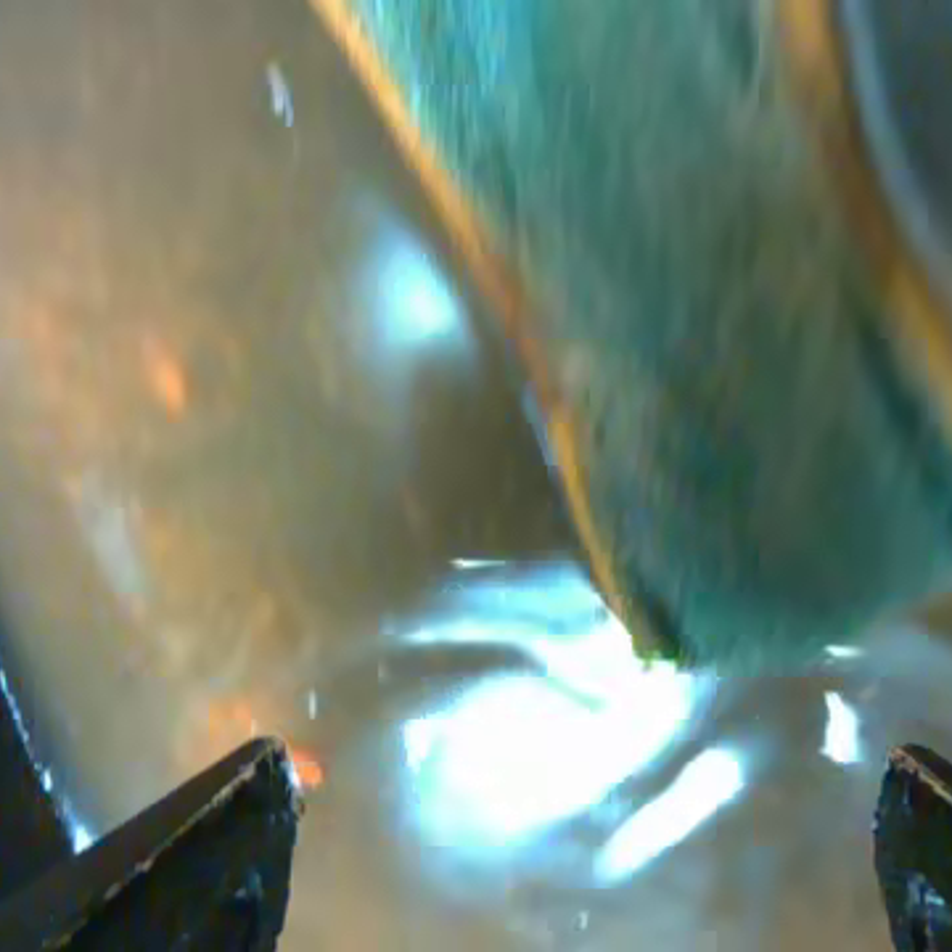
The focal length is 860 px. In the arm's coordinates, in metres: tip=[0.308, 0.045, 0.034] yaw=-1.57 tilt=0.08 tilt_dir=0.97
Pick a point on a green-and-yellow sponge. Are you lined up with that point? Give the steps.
Green-and-yellow sponge: at (723, 347)
Spot straight below the gripper: (600, 603)
Offset right in the picture ≈ 0.016 m
Offset up in the picture ≈ 0.041 m
Picture right, in the arm's axes = (cos(yaw), sin(yaw)) = (cos(-1.57), sin(-1.57)) = (0.001, -1.000)
Picture up, in the arm's axes = (-sin(yaw), cos(yaw)) = (1.000, 0.001)
Move = offset right × picture right + offset up × picture up = 0.016 × (0.001, -1.000) + 0.041 × (1.000, 0.001) = (0.041, -0.016) m
Goal = tip + move = (0.308, 0.045) + (0.041, -0.016) = (0.349, 0.029) m
Distance to move = √(0.041² + (-0.016)²) = 0.044 m
Lined up (within 0.02 m)? 0.044 ≥ 0.02, so no
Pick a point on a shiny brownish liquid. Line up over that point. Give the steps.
Shiny brownish liquid: at (144, 397)
Spot straight below the gripper: (600, 603)
Offset right in the picture ≈ -0.069 m
Offset up in the picture ≈ 0.031 m
Picture right, in the arm's axes = (cos(yaw), sin(yaw)) = (cos(-1.57), sin(-1.57)) = (0.001, -1.000)
Picture up, in the arm's axes = (-sin(yaw), cos(yaw)) = (1.000, 0.001)
Move = offset right × picture right + offset up × picture up = -0.069 × (0.001, -1.000) + 0.031 × (1.000, 0.001) = (0.031, 0.069) m
Goal = tip + move = (0.308, 0.045) + (0.031, 0.069) = (0.339, 0.114) m
Distance to move = √(0.031² + 0.069²) = 0.076 m
Lined up before the move (within 0.02 m)? 0.076 ≥ 0.02, so no
